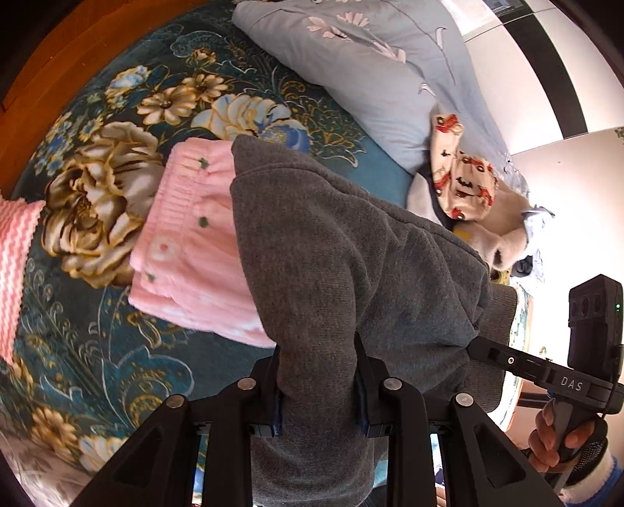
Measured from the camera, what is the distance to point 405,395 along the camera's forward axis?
0.07 metres

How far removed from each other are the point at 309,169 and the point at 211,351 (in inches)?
9.97

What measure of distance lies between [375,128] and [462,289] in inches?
14.85

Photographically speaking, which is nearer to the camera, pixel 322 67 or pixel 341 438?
pixel 341 438

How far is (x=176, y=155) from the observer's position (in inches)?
8.86

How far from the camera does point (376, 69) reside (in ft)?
1.07

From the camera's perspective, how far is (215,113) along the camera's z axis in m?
0.32

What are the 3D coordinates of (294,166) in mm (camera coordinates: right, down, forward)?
(-9, -45, 118)

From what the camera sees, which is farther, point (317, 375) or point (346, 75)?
point (346, 75)

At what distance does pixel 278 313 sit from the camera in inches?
3.66

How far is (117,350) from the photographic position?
0.21 m

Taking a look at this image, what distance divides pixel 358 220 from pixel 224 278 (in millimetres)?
160

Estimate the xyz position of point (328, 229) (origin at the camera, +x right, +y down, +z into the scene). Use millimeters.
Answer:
(7, -11, 109)

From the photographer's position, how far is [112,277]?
0.720ft

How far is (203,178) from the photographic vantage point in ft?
0.78

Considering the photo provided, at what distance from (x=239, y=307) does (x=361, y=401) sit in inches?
7.38

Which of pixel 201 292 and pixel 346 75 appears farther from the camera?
pixel 346 75

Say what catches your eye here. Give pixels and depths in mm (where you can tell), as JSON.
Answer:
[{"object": "bed", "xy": [97, 352]}, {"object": "pink garment", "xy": [187, 250], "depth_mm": 225}]
